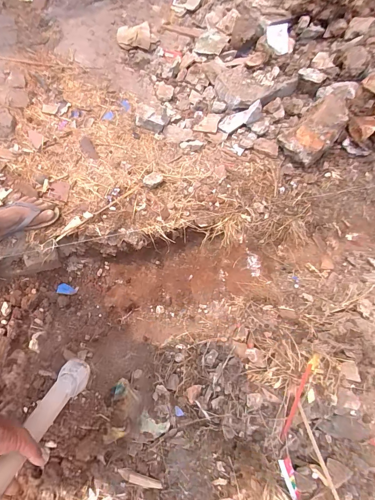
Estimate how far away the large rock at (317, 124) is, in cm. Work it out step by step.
Opposite edges: (358, 85), (288, 155)
Physical size ≈ 35.9 cm
Size in the image = sqrt((358 - 288)^2 + (155 - 85)^2) = 99 px
Focal length ≈ 310 px
Depth = focal length * physical size / size in the image = 310 * 35.9 / 99 = 112.4 cm
